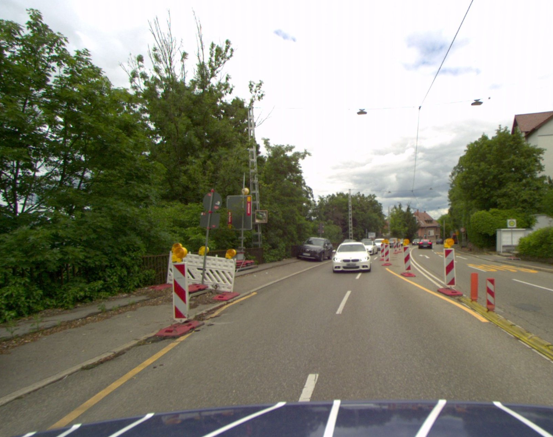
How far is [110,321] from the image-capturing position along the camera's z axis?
6912 millimetres

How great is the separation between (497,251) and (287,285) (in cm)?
2523

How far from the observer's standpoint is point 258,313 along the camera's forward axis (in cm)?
764

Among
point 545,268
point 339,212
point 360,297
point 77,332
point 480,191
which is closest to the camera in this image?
point 77,332

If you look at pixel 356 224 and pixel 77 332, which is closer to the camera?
pixel 77 332

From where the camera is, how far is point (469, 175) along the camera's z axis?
2995cm

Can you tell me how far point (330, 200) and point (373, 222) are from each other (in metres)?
9.26

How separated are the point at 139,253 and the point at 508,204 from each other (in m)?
31.2

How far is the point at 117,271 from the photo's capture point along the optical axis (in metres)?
8.79

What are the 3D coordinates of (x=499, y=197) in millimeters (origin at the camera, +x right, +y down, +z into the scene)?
(22812, -2281, 28409)

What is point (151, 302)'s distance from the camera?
27.8 feet

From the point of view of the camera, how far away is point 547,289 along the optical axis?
8549mm

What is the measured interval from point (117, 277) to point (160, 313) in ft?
5.96

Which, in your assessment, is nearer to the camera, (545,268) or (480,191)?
(545,268)

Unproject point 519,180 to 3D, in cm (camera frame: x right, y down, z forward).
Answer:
(2405, -395, 2710)

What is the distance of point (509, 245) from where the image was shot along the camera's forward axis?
24.1 metres

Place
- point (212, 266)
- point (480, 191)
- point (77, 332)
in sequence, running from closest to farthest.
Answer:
point (77, 332)
point (212, 266)
point (480, 191)

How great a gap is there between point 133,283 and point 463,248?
134 feet

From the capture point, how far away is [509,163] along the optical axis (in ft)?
89.3

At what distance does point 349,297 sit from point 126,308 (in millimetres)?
5603

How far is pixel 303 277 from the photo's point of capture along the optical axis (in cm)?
1439

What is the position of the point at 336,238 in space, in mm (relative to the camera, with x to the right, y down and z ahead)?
(8579, 2721, 42529)

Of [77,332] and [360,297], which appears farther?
[360,297]
